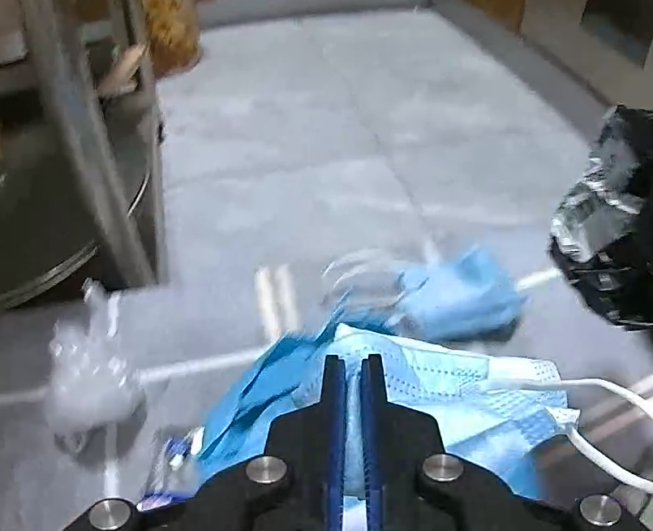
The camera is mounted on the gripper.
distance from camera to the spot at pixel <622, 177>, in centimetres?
I'd estimate 18.8 cm.

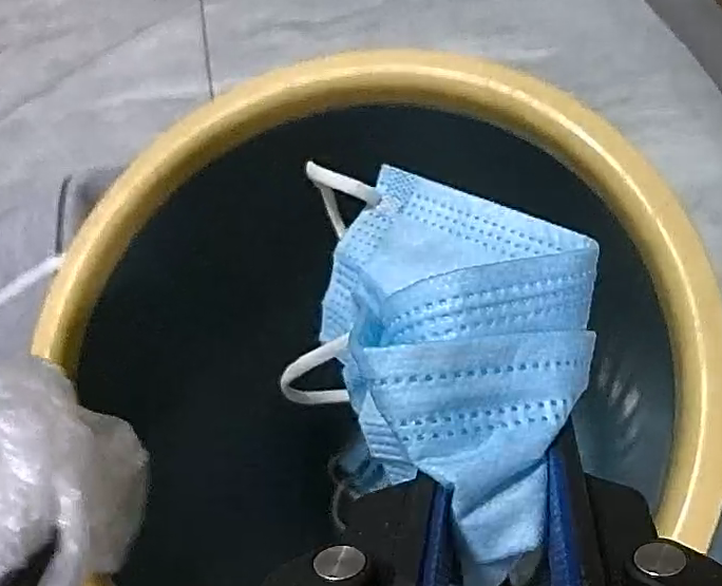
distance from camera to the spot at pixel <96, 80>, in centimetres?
I'd estimate 74.7 cm.

